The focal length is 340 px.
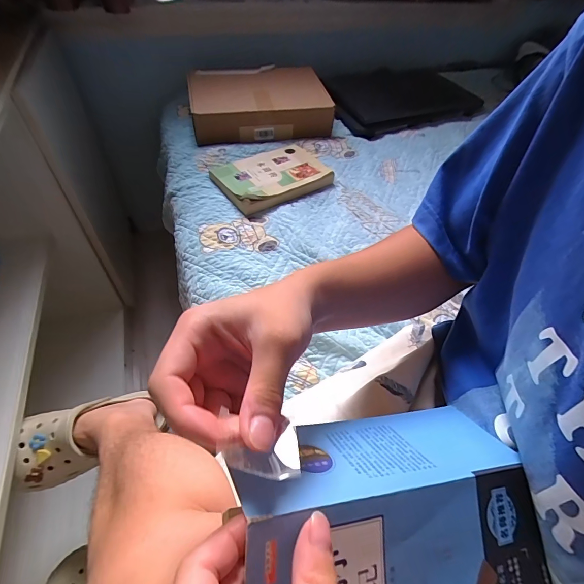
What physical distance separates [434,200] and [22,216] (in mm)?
848

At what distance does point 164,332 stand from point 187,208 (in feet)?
1.800

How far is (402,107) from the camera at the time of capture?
1.141 meters

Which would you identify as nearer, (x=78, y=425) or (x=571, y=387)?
(x=571, y=387)

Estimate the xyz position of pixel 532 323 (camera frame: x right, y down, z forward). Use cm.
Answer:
(17.2, 2.2, 24.4)

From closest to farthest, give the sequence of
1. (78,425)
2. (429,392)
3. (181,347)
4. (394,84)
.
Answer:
(181,347) < (429,392) < (78,425) < (394,84)

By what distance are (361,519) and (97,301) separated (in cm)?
97.9

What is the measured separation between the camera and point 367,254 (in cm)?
31.3

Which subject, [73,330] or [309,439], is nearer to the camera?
[309,439]

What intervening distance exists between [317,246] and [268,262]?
3.86 inches

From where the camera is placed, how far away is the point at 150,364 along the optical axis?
1.072 m

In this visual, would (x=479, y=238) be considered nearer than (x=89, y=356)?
Yes

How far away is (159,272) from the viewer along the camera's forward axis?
108.5 centimetres

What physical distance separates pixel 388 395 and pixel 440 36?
136.4 centimetres

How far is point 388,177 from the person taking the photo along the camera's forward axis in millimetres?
833

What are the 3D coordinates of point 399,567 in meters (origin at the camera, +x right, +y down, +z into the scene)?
(0.062, 0.158, 0.196)

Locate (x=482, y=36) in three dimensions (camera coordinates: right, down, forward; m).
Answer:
(0.670, -0.898, 1.199)

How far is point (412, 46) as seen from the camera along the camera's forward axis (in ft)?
3.839

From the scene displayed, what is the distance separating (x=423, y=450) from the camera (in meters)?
0.254

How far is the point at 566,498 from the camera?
210 mm

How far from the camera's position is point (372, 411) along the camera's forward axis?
332mm

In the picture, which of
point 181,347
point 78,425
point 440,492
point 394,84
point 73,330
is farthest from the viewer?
point 394,84

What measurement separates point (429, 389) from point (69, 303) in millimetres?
941
